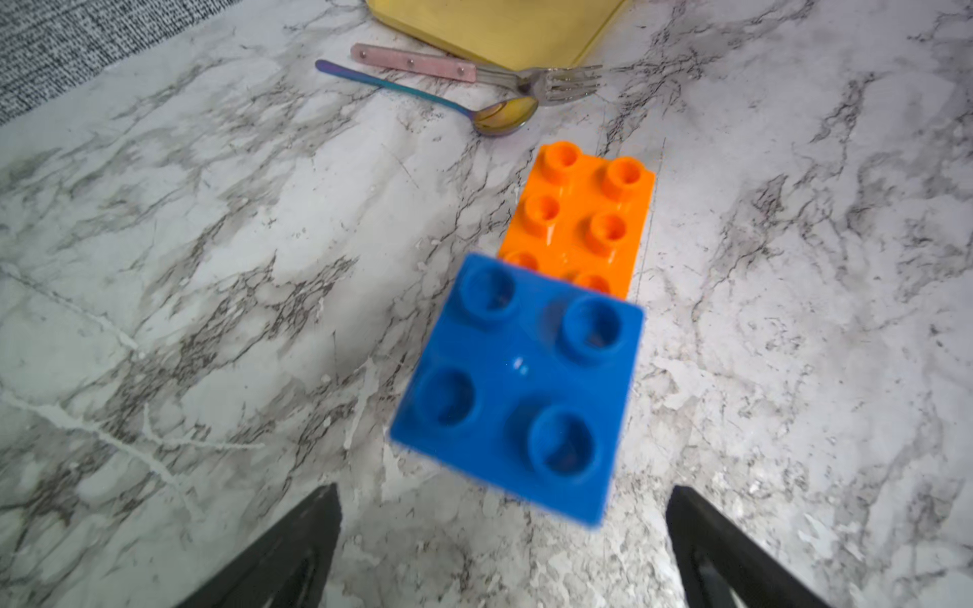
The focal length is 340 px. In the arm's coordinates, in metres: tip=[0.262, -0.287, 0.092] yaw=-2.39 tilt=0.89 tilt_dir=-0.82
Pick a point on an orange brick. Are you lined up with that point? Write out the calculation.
Orange brick: at (579, 210)
Spot straight below the gripper: (499, 489)
Error right in the image: about 0.019 m
Error up in the image: about 0.059 m
Image right, in the arm's axes = (cos(yaw), sin(yaw)) = (cos(-2.39), sin(-2.39)) = (-0.731, -0.683)
Image up, in the arm's axes = (-sin(yaw), cos(yaw)) = (0.683, -0.731)
Move = error right * image right + error up * image up = 0.019 * (-0.731, -0.683) + 0.059 * (0.683, -0.731) = (0.026, -0.056) m
Goal = tip + move = (0.262, -0.287) + (0.026, -0.056) = (0.288, -0.343) m
Distance to move = sqrt(0.026^2 + (-0.056)^2) = 0.062 m
Lined up (within 0.02 m)? 0.062 >= 0.02, so no
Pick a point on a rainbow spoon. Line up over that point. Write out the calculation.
Rainbow spoon: at (421, 95)
Spot straight below the gripper: (499, 489)
Error right in the image: about -0.058 m
Error up in the image: about 0.258 m
Image right, in the arm's axes = (cos(yaw), sin(yaw)) = (cos(-2.39), sin(-2.39)) = (-0.731, -0.683)
Image up, in the arm's axes = (-sin(yaw), cos(yaw)) = (0.683, -0.731)
Move = error right * image right + error up * image up = -0.058 * (-0.731, -0.683) + 0.258 * (0.683, -0.731) = (0.219, -0.149) m
Goal = tip + move = (0.262, -0.287) + (0.219, -0.149) = (0.481, -0.436) m
Distance to move = sqrt(0.219^2 + (-0.149)^2) = 0.265 m
Already lined up (within 0.02 m)? 0.265 >= 0.02, so no
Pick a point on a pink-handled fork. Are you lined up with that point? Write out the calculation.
Pink-handled fork: at (415, 63)
Spot straight below the gripper: (499, 489)
Error right in the image: about -0.064 m
Error up in the image: about 0.287 m
Image right, in the arm's axes = (cos(yaw), sin(yaw)) = (cos(-2.39), sin(-2.39)) = (-0.731, -0.683)
Image up, in the arm's axes = (-sin(yaw), cos(yaw)) = (0.683, -0.731)
Move = error right * image right + error up * image up = -0.064 * (-0.731, -0.683) + 0.287 * (0.683, -0.731) = (0.243, -0.166) m
Goal = tip + move = (0.262, -0.287) + (0.243, -0.166) = (0.505, -0.453) m
Distance to move = sqrt(0.243^2 + (-0.166)^2) = 0.294 m
Lined up (within 0.02 m)? 0.294 >= 0.02, so no
